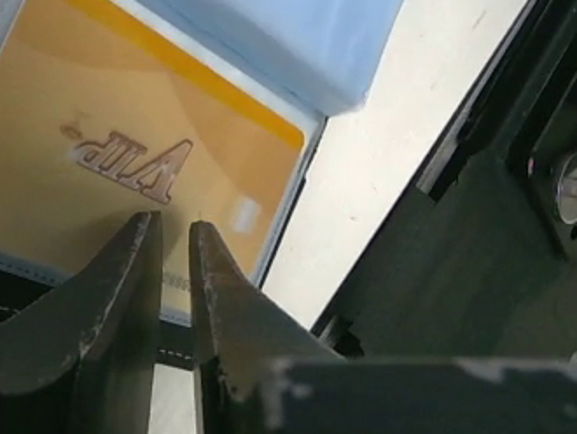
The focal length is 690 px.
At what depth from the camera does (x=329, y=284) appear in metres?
0.210

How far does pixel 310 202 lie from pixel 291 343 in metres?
0.115

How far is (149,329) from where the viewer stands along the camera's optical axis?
0.474 feet

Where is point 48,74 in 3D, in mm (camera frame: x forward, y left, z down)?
(126, 46, -27)

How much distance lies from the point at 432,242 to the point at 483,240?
0.096 feet

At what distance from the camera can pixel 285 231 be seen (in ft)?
0.630

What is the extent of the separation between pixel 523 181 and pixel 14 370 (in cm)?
23.6

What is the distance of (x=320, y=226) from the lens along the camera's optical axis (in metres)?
0.203

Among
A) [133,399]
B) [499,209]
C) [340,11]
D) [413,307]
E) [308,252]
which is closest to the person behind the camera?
[133,399]

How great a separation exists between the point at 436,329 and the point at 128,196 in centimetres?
14.7

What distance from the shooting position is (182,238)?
158mm

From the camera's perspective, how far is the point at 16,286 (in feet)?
0.437

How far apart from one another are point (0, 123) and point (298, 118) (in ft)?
0.256

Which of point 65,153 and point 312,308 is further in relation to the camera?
point 312,308

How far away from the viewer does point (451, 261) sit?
25.8cm

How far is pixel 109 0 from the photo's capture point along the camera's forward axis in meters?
0.132

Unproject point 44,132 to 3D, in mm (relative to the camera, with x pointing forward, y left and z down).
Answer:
(128, 47, -16)

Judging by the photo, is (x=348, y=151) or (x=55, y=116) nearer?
(x=55, y=116)

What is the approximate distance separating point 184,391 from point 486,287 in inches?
5.50

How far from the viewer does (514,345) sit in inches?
11.62

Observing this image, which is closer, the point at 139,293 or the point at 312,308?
the point at 139,293

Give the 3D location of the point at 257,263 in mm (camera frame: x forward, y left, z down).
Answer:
(178, 8, 12)

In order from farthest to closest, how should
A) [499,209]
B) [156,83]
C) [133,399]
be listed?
[499,209] > [156,83] > [133,399]
